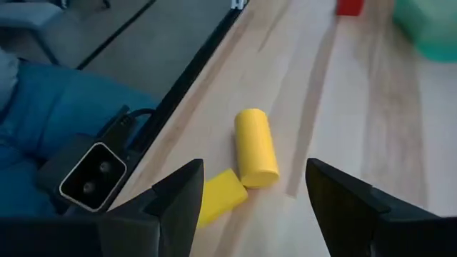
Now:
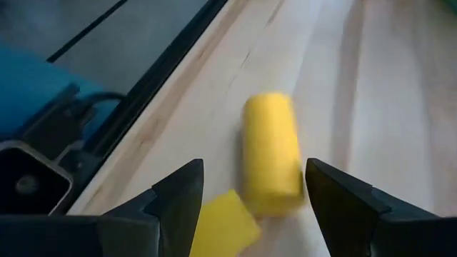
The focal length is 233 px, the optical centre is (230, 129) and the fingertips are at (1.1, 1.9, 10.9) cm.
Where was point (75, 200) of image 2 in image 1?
[125, 182]
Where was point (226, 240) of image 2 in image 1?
[223, 200]
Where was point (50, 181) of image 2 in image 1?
[116, 166]
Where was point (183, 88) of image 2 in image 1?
[194, 105]
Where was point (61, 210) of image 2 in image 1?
[119, 187]
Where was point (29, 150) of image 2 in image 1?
[106, 146]
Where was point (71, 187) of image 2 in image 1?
[125, 172]
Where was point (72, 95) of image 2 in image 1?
[125, 112]
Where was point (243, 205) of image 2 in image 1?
[237, 179]
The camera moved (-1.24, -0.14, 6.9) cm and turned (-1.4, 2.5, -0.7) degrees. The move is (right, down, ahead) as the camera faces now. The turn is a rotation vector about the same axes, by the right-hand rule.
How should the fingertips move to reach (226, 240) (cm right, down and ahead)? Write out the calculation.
Match in image 1: (223, 200)
Lens distortion: small
Corrected for the turn = (223, 200) rotated by (1.4, -2.5, 0.7) degrees = (212, 194)
Disparity in y = 194 - 240 = -46 px
Pixels from centre = 194 - 129 = 65 px
Depth = (focal length * move down - pixels from centre * move ahead) / disparity = (233 * (-0.14) - 65 * 6.9) / (-46) = (-32.62 - 448.5) / (-46) = -481.12 / (-46) = 10.5 cm
Right of the camera = (x - centre x) * depth / focal length = (226 - 230) * 10.5 / 233 = -0.2 cm
Down from the camera = (y - centre y) * depth / focal length = (240 - 129) * 10.5 / 233 = 5.0 cm
Offset = (right, down, depth) - fingertips = (-0.2, 5.0, 10.5) - (1.1, 1.9, 10.9) = (-1.3, 3.1, -0.4) cm
Between the fingers? no
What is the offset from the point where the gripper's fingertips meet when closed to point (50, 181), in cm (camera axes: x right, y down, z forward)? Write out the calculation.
Match in image 1: (116, 166)
Lens distortion: small
Corrected for the turn = (116, 166) rotated by (1.4, -2.5, 0.7) degrees = (103, 159)
Disparity in x = 103 - 50 = 53 px
Pixels from centre = 103 - 230 = -127 px
Depth = (focal length * move right - pixels from centre * move ahead) / disparity = (233 * (-1.24) - (-127) * 6.9) / 53 = (-288.92 - (-876.3)) / 53 = 587.38 / 53 = 11.1 cm
Right of the camera = (x - centre x) * depth / focal length = (50 - 230) * 11.1 / 233 = -8.6 cm
Down from the camera = (y - centre y) * depth / focal length = (181 - 129) * 11.1 / 233 = 2.5 cm
Offset = (right, down, depth) - fingertips = (-8.6, 2.5, 11.1) - (1.1, 1.9, 10.9) = (-9.7, 0.6, 0.2) cm
Between the fingers? no
